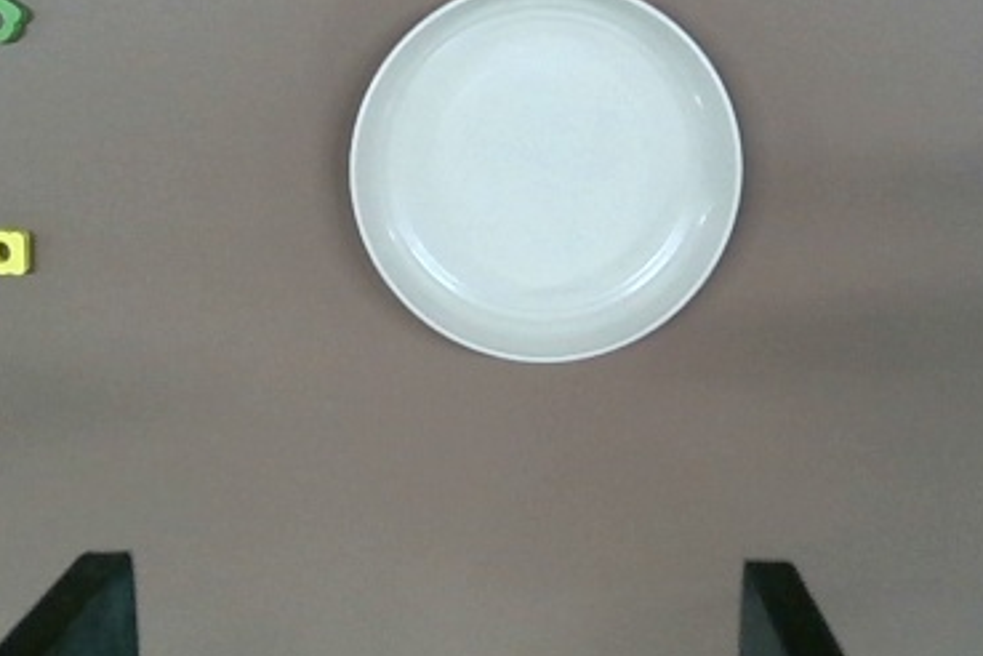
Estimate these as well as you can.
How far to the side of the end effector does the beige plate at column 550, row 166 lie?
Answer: 3.3 centimetres to the right, roughly.
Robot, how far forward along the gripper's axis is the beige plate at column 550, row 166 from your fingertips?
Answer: Approximately 38.6 centimetres.
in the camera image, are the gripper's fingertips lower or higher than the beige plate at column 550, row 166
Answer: The gripper's fingertips are lower in the camera image.
